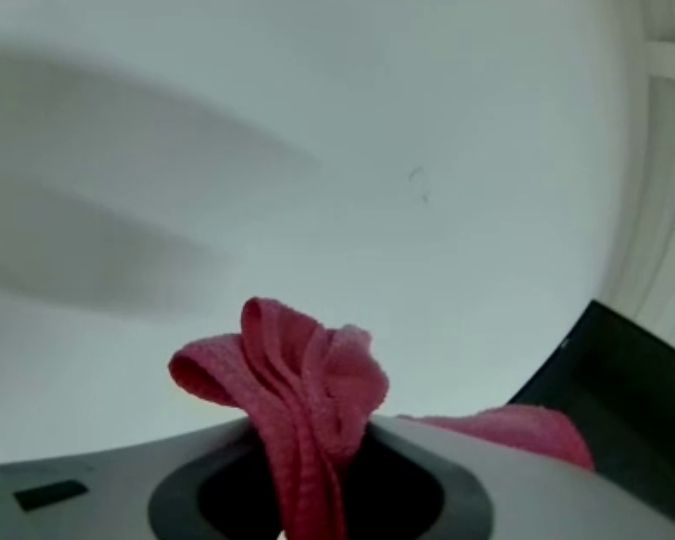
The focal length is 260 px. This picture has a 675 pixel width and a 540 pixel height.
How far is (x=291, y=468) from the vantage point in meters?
0.068

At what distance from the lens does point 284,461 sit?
0.225 ft

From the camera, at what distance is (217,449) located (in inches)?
2.45

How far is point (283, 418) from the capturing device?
2.85 inches
